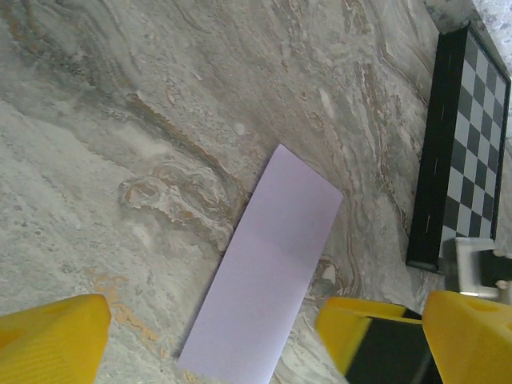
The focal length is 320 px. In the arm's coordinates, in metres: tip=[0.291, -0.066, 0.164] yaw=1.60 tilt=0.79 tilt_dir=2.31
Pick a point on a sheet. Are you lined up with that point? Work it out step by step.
Sheet: pixel (268, 268)
Spot straight below the gripper: (130, 251)
Gap right in the image ~ 0.118 m
Gap up in the image ~ -0.025 m
Image right, in the arm's axes = (cos(yaw), sin(yaw)) = (cos(1.60), sin(1.60)) = (-0.029, 1.000)
Image up, in the arm's axes = (-sin(yaw), cos(yaw)) = (-1.000, -0.029)
Move = gap right * image right + gap up * image up = 0.118 * (-0.029, 1.000) + (-0.025) * (-1.000, -0.029) = (0.022, 0.119) m
New position = tip + move = (0.291, -0.066) + (0.022, 0.119) = (0.313, 0.053) m
Length of the move = sqrt(0.022**2 + 0.119**2) = 0.121 m
Lined up (within 0.02 m)? 0.121 >= 0.02, so no
